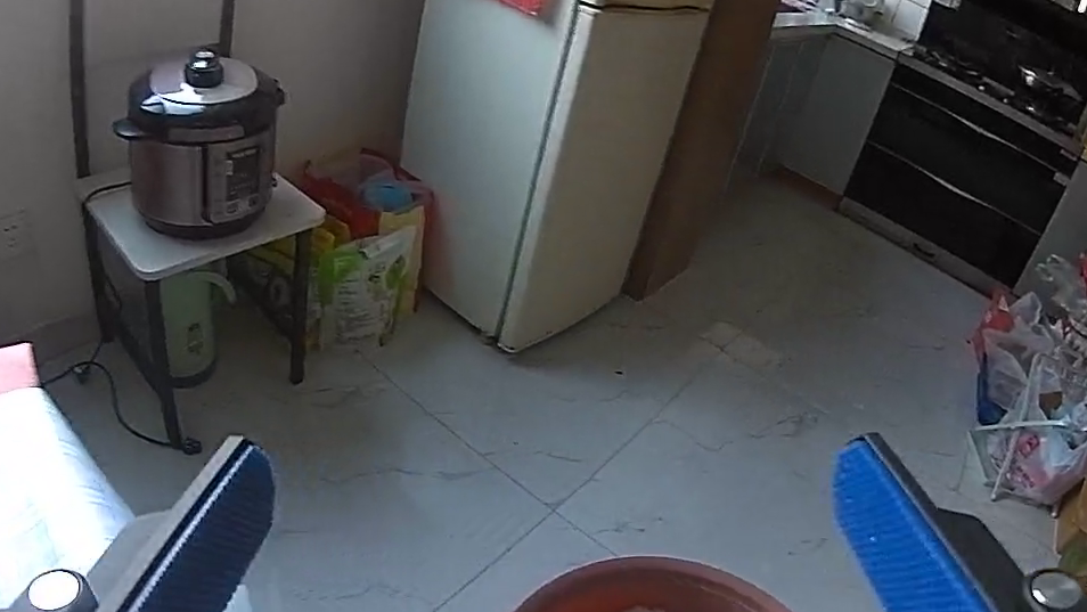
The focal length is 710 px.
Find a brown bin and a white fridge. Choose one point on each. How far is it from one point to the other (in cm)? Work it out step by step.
Brown bin: at (703, 602), depth ≈ 46.9 cm
White fridge: at (539, 128), depth ≈ 142.4 cm
Gap in the image plane ≈ 53.1 cm
Depth gap = 142.4 - 46.9 = 95.5 cm
Straight-line distance = √(gap in the image plane² + depth gap²) = √(53.1² + 95.5²) = 109.3 cm
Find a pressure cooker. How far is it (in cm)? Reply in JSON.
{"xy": [197, 128], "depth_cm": 97.9}
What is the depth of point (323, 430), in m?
1.373
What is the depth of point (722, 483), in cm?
150.4
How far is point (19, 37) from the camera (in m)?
0.942
